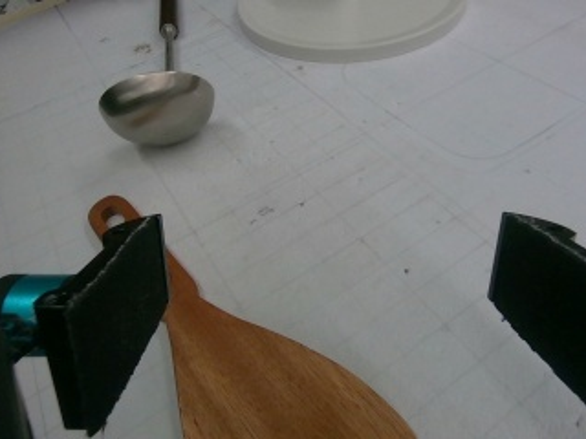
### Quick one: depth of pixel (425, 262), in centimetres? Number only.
19.5

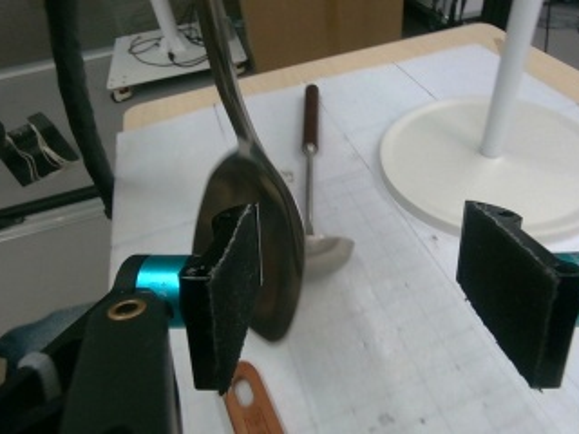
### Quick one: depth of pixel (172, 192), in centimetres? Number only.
39.8

